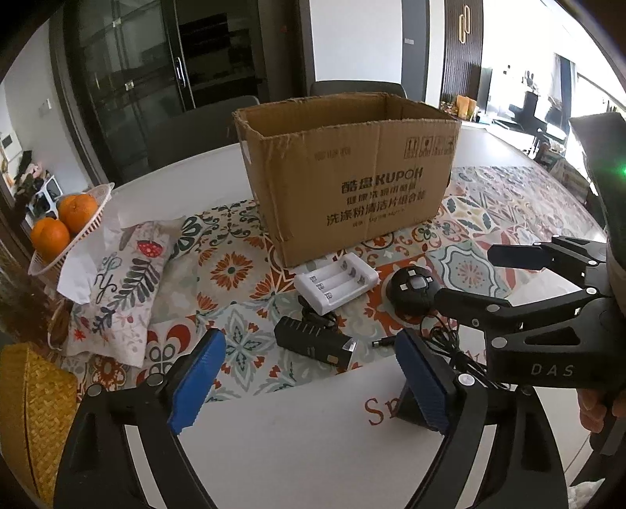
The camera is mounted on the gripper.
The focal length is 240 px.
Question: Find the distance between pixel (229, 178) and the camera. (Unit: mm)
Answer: Close to 425 mm.

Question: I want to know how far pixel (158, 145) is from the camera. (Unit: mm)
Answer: It's 530 mm away.

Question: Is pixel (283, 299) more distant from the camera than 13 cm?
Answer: Yes.

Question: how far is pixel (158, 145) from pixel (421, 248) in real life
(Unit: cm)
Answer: That's roughly 71.1 cm.

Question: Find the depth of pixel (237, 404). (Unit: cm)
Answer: It's roughly 18.1 cm from the lens.

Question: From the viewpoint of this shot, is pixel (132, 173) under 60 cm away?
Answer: No.

